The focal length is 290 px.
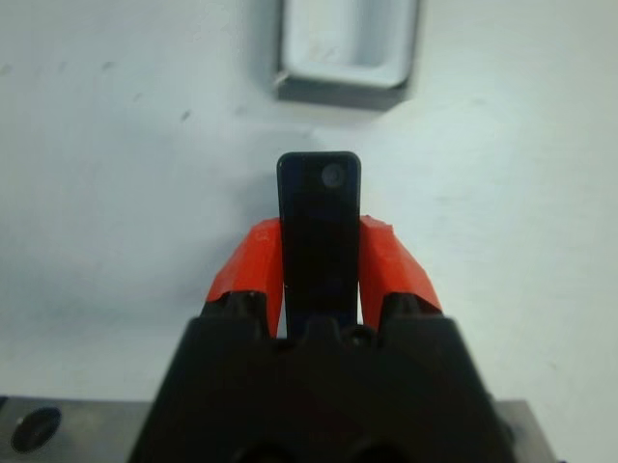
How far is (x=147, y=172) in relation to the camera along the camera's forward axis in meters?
0.114

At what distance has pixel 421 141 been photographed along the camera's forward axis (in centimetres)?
13.1

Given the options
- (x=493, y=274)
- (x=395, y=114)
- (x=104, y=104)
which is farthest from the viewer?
(x=493, y=274)

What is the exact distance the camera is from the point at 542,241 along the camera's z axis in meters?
0.153

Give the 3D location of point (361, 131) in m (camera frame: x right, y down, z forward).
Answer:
(0.019, -0.052, 0.125)

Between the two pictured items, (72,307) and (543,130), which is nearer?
(72,307)

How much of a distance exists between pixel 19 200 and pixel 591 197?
26.7cm

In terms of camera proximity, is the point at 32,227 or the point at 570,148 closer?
the point at 32,227

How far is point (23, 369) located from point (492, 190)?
0.747 feet

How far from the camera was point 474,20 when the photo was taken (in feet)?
0.406

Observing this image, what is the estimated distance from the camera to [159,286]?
12.3 cm

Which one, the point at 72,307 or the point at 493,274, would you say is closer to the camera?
the point at 72,307

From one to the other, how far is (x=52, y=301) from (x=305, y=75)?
0.133m

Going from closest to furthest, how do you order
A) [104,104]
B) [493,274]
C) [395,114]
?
1. [104,104]
2. [395,114]
3. [493,274]

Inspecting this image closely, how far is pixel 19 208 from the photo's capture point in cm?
10.8

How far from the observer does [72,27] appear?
0.099m

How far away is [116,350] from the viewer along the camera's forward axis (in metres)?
0.124

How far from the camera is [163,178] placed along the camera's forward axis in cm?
11.5

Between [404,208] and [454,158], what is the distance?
3.3 centimetres

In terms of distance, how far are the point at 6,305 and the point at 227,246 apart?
0.299 ft

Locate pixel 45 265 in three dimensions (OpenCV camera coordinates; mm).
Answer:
(-109, 6, 113)

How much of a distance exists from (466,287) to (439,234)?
0.034m

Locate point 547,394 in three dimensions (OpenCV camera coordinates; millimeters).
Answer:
(142, 90, 175)
